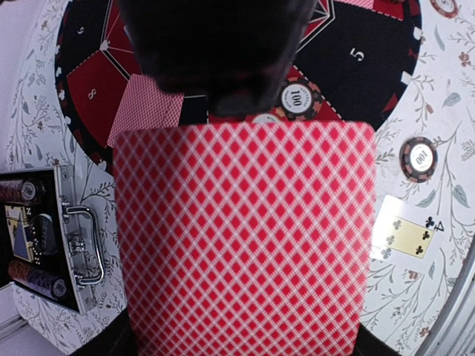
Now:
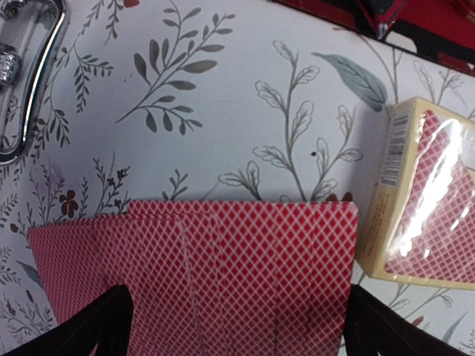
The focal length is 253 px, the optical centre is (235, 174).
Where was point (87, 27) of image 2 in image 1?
[107, 219]
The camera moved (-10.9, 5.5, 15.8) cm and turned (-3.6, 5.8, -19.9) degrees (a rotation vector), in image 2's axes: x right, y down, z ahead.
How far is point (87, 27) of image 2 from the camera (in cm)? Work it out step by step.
Match in image 1: (107, 219)
Lens distortion: too large to triangulate
Depth by eye ≈ 10.3 cm
